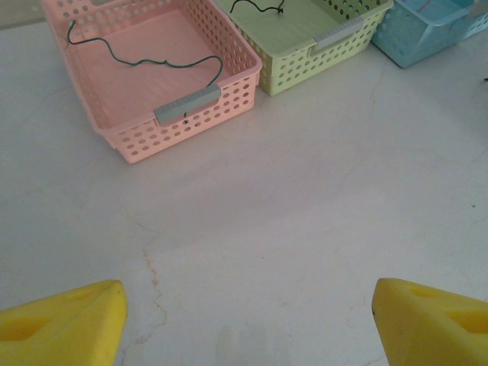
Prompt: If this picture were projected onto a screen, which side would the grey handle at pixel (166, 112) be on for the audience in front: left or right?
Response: Left.

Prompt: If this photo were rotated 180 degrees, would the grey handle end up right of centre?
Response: Yes.

